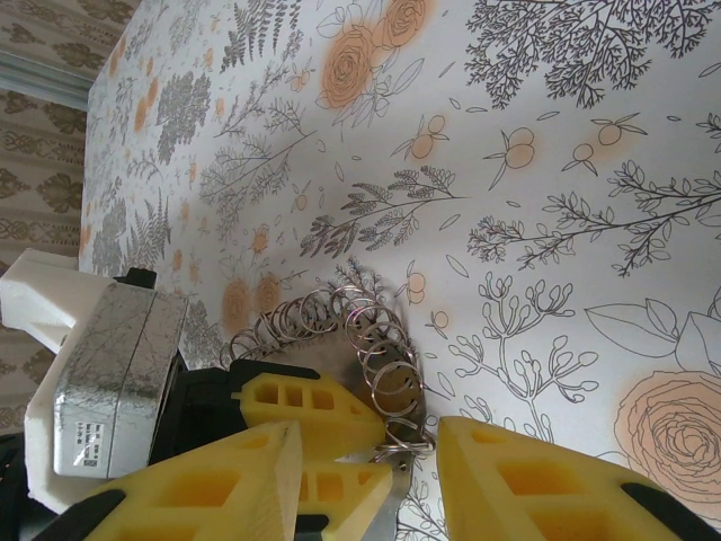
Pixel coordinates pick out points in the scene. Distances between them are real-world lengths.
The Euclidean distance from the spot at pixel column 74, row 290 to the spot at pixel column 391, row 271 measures 12.3 cm.
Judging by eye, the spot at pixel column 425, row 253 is 19.0 cm from the camera.
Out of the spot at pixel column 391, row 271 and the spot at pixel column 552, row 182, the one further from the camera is the spot at pixel column 391, row 271.
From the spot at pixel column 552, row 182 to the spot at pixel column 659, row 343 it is 6.1 cm.
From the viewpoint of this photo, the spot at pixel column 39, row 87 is 71.3 cm away.
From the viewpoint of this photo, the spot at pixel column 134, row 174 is 50.0 cm away.
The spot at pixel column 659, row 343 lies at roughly 12.6 cm from the camera.
